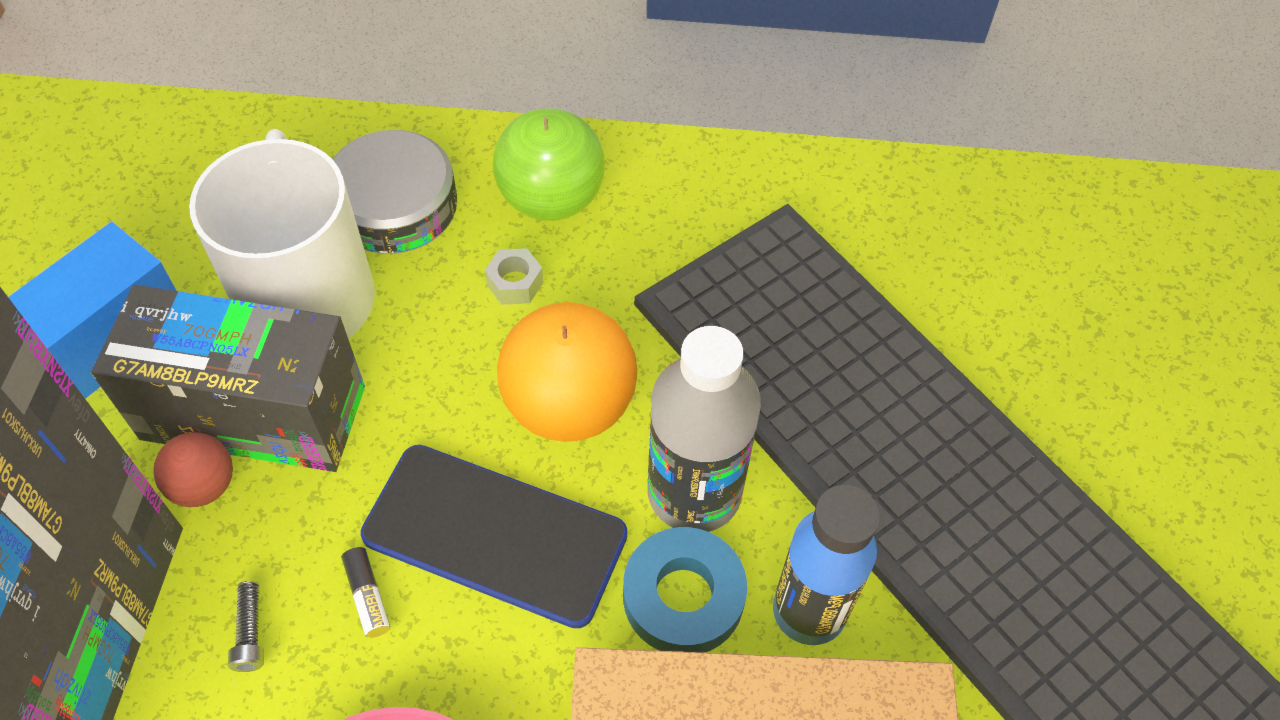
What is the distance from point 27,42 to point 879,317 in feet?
5.88

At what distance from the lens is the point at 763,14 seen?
2034 mm

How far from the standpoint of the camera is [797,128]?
1942 mm

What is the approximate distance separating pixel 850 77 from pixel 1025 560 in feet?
4.78

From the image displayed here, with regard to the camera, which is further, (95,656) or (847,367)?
(847,367)

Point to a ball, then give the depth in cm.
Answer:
(193,469), 67.3 cm

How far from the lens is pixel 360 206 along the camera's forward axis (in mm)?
779

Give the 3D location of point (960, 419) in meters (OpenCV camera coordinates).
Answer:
(0.194, 0.036, 0.728)

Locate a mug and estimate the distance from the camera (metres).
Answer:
[280, 215], 0.772 metres

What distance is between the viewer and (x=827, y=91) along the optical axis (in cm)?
198.6

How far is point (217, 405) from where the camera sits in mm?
666

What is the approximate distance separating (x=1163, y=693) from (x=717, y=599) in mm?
241

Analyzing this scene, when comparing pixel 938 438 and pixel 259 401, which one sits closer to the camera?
pixel 259 401

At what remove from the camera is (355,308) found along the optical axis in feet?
2.48

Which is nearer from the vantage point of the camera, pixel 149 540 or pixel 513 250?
pixel 149 540

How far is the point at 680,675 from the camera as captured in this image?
0.60 metres

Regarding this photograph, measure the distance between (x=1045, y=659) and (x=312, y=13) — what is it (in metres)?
1.78

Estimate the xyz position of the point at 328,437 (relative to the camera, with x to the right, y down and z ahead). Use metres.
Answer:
(-0.179, 0.045, 0.692)

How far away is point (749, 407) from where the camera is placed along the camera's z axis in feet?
2.00
